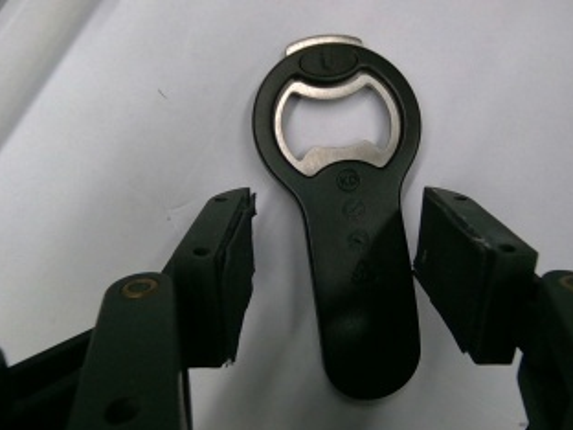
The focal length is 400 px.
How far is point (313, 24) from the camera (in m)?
0.118
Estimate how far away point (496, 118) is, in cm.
12.1
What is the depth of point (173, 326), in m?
0.056
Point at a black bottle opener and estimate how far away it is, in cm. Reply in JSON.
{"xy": [342, 181], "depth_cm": 10.6}
